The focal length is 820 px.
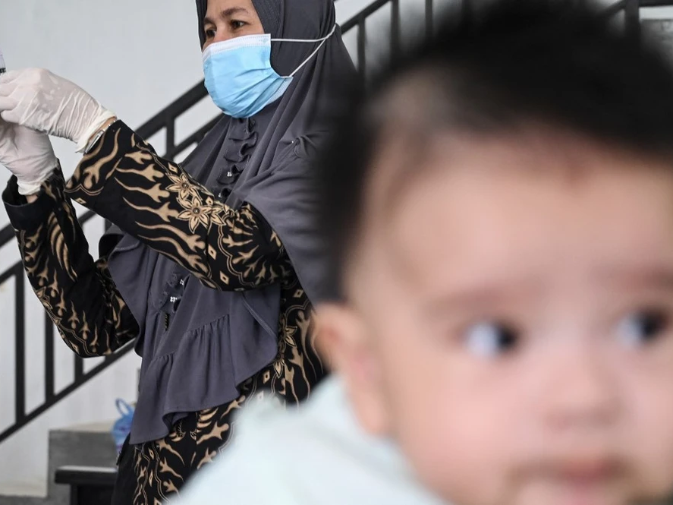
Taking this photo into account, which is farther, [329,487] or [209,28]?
[209,28]

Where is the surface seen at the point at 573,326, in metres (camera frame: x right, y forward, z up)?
(0.12, 0.41, -0.04)

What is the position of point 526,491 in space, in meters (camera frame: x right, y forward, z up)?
(0.10, 0.41, -0.12)

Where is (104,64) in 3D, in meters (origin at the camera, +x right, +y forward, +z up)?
(-1.37, 4.84, 1.11)

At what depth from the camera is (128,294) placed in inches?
56.0

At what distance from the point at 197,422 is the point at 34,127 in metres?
0.56

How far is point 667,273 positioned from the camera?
43cm

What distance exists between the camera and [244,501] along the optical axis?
0.60 meters

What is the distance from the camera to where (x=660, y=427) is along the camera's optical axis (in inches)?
16.1

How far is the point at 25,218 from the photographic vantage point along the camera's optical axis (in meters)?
1.32

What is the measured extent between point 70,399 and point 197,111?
72.0 inches

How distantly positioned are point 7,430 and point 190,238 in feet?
9.00

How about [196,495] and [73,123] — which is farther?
[73,123]

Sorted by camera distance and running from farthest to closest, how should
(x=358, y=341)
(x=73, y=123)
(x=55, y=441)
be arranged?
(x=55, y=441), (x=73, y=123), (x=358, y=341)

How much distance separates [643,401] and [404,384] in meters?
0.13

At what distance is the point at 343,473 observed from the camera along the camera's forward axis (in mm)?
577

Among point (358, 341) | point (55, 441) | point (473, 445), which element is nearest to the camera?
point (473, 445)

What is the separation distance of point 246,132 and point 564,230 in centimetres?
112

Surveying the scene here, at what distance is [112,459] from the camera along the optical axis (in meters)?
3.28

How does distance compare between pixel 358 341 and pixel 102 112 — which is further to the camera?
pixel 102 112

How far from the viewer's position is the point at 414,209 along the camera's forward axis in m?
0.46

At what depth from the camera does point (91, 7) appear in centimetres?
486

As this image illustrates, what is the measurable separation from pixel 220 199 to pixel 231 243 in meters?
0.20
